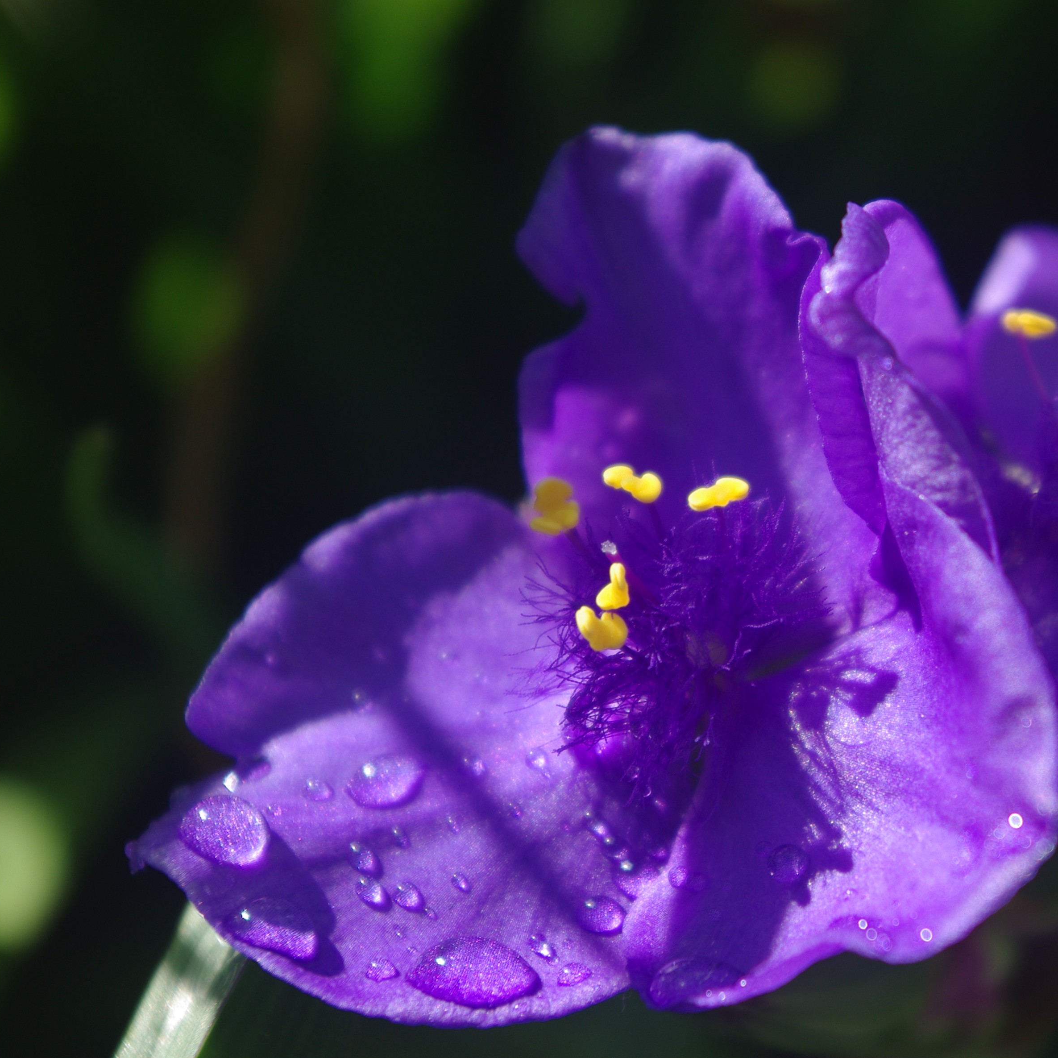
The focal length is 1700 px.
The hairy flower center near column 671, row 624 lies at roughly 0.062m from the camera.
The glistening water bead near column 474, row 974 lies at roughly 0.053m from the camera.
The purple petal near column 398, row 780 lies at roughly 0.057m from the camera.
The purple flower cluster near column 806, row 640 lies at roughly 0.062m from the camera.
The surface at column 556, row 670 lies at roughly 0.061m from the camera.
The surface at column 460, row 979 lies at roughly 0.053m from the camera.
